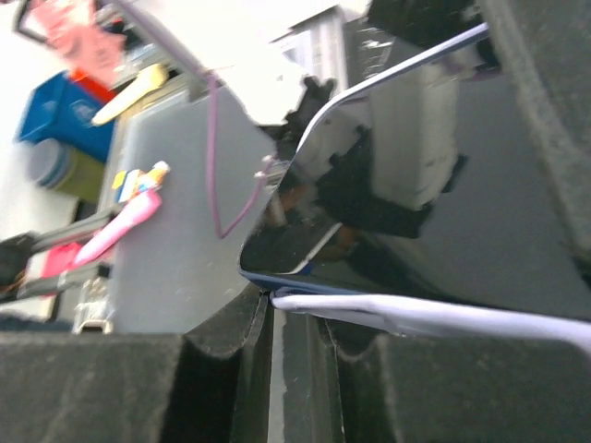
the surface at (3, 149) depth: 1.96 metres
the surface at (344, 327) camera range: 0.08 metres
farthest of the surface at (87, 216) and the surface at (56, 174): The surface at (87, 216)
the surface at (3, 149) distance from the surface at (311, 304): 2.49 metres
the surface at (311, 304) depth estimate: 0.09 metres
camera-to-surface at (78, 91) distance: 2.05 metres
the surface at (251, 109) range from camera: 0.40 metres
